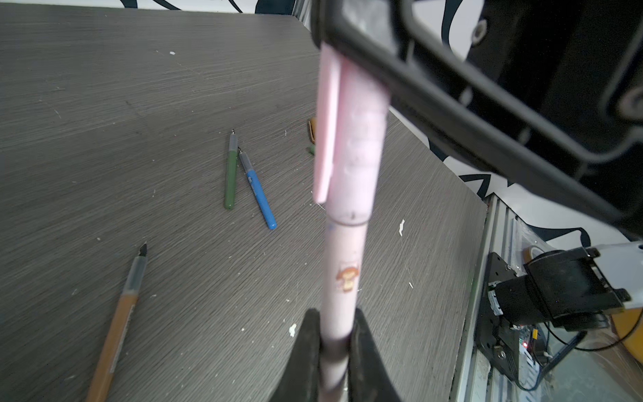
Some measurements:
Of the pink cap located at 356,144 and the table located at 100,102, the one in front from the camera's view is the pink cap.
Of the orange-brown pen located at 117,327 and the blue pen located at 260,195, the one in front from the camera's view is the orange-brown pen.
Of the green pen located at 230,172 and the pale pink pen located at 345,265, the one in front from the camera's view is the pale pink pen.
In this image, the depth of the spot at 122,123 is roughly 28 cm.
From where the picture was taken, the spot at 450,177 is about 55 cm away.
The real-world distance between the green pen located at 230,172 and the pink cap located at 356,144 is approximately 28 cm.
